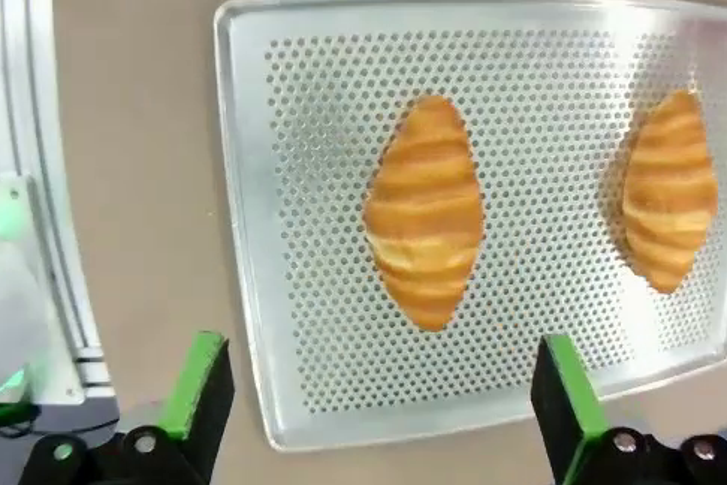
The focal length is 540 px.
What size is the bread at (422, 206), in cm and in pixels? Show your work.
Physical size ≈ 12.8 cm
Endpoints: (404, 120), (447, 322)
Apparent size = √((447 − 404)² + (322 − 120)²) = 207 px
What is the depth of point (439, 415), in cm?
37.8
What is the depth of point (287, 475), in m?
0.380
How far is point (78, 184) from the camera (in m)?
0.314
